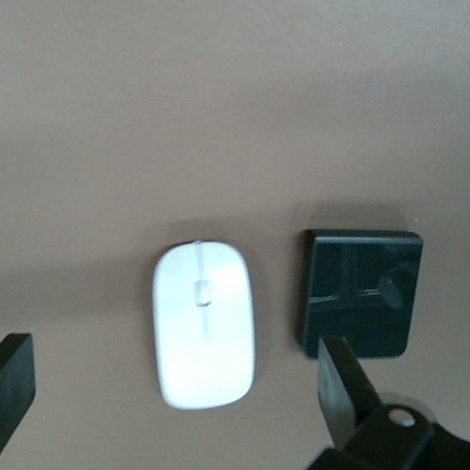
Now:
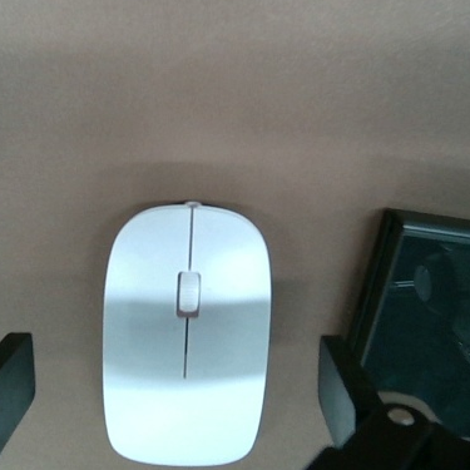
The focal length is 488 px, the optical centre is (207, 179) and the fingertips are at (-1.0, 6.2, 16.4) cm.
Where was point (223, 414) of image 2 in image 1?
[229, 365]
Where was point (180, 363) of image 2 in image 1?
[201, 335]
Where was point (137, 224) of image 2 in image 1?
[167, 258]
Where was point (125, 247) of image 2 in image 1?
[162, 272]
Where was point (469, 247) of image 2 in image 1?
[354, 245]
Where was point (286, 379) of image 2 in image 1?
[265, 344]
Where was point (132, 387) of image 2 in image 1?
[175, 354]
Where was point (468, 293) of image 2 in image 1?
[358, 274]
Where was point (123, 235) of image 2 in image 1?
[161, 265]
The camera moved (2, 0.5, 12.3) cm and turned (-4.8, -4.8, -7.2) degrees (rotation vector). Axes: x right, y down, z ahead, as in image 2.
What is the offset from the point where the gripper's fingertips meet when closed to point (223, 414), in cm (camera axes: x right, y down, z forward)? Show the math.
Match in image 1: (229, 365)
Lens distortion: small
Corrected for the turn = (229, 365) rotated by (4.8, 4.8, 7.2) degrees = (248, 324)
Shift in y = 324 - 414 = -90 px
Pixels from centre = 324 - 179 = 145 px
Depth = (focal length * move down - pixels from centre * move ahead) / shift = (488 * 0.5 - 145 * 12.3) / (-90) = (244 - 1783.5) / (-90) = -1539.5 / (-90) = 17.1 cm
Right of the camera = (x - centre x) * depth / focal length = (223 - 207) * 17.1 / 488 = 0.6 cm
Down from the camera = (y - centre y) * depth / focal length = (414 - 179) * 17.1 / 488 = 8.2 cm
From the fingertips = (right, down, depth) - fingertips = (0.6, 8.2, 17.1) - (-1.0, 6.2, 16.4) = (1.6, 2.0, 0.7) cm
Is that point where the fingertips would close? no
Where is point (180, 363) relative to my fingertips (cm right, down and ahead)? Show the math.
Match in image 1: (201, 335)
Lens distortion: small
Corrected for the turn = (201, 335) rotated by (4.8, 4.8, 7.2) degrees = (225, 292)
Shift in y = 292 - 363 = -71 px
Pixels from centre = 292 - 179 = 113 px
Depth = (focal length * move down - pixels from centre * move ahead) / shift = (488 * 0.5 - 113 * 12.3) / (-71) = (244 - 1389.9) / (-71) = -1145.9 / (-71) = 16.1 cm
Right of the camera = (x - centre x) * depth / focal length = (180 - 207) * 16.1 / 488 = -0.9 cm
Down from the camera = (y - centre y) * depth / focal length = (363 - 179) * 16.1 / 488 = 6.1 cm
From the fingertips = (right, down, depth) - fingertips = (-0.9, 6.1, 16.1) - (-1.0, 6.2, 16.4) = (0.1, -0.1, -0.3) cm
Is that point where the fingertips would close? yes
